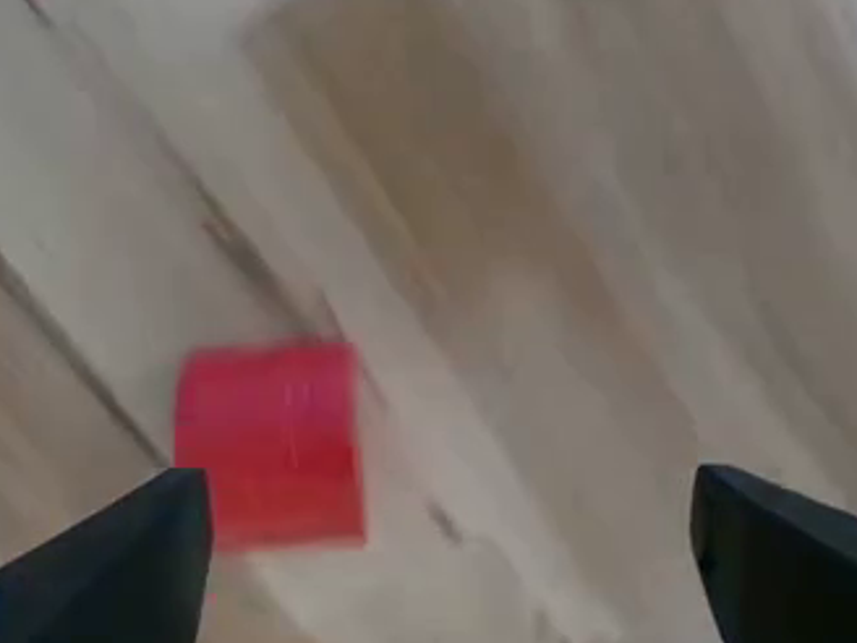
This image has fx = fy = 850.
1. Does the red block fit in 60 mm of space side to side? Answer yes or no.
yes
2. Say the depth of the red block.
It's about 143 mm away.
